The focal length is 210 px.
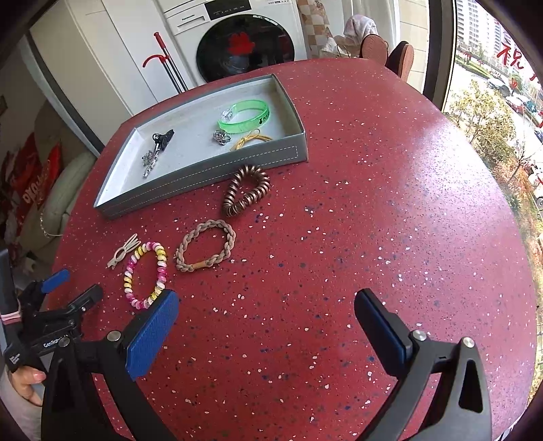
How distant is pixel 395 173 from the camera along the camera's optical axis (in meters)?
0.178

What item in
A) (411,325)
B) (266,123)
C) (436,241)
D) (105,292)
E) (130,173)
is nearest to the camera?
(411,325)

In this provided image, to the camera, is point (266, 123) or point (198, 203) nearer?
point (198, 203)

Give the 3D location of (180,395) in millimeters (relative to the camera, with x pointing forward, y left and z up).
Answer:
(124, 72, -138)

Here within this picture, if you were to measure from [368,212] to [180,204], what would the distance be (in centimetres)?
19.5

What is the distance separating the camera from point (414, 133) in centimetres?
19.9

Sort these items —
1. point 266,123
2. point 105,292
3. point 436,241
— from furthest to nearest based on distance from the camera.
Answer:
point 266,123 → point 105,292 → point 436,241

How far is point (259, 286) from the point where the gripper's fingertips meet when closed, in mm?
31

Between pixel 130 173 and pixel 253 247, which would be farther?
pixel 130 173

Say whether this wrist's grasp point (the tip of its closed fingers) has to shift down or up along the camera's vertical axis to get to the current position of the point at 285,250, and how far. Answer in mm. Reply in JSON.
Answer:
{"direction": "up", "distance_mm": 22}

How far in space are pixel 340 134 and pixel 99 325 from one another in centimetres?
37.1

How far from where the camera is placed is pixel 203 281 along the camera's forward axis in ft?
0.560

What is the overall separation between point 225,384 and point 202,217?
0.157 m

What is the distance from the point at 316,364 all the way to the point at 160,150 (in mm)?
344

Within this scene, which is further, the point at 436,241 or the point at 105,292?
the point at 105,292

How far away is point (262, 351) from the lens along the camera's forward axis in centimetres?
13.4

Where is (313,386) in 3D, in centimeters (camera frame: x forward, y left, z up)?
(11.3, -3.3, -10.8)

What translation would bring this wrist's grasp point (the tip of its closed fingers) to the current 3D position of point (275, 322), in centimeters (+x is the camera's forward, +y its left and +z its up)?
(1.4, -0.6, -3.0)

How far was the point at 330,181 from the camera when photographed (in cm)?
19.1

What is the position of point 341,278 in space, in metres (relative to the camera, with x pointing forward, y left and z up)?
(0.147, -0.057, -0.035)

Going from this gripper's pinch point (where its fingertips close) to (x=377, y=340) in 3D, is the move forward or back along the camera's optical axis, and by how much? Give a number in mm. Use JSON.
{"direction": "back", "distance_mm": 54}

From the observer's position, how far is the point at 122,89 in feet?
1.969

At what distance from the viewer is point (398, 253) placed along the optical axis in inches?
5.64

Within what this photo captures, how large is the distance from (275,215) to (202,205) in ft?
0.266

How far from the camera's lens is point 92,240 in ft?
0.799

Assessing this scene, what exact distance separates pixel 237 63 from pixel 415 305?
116.2 cm

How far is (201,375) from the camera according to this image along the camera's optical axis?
13.2cm
